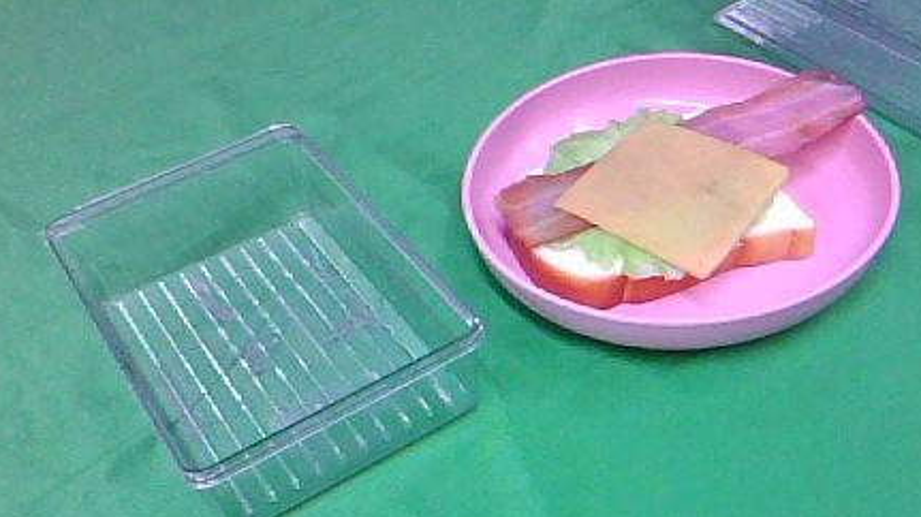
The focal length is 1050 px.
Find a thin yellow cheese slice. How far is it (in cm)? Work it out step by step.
Position in the image: (676, 191)
Opposite edges: (608, 154), (749, 226)
Apparent size = sqrt((749 - 608)^2 + (226 - 154)^2) = 158 px
Physical size: about 8.0 cm
Distance from the camera = focal length * physical size / apparent size = 1050 * 8.0 / 158 = 53.2 cm
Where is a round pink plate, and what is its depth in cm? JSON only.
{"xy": [847, 180], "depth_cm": 53.3}
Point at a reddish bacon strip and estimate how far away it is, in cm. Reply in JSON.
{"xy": [808, 105], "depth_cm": 54.0}
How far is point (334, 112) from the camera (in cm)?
63.2
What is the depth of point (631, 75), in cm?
58.3
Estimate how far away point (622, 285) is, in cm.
49.2
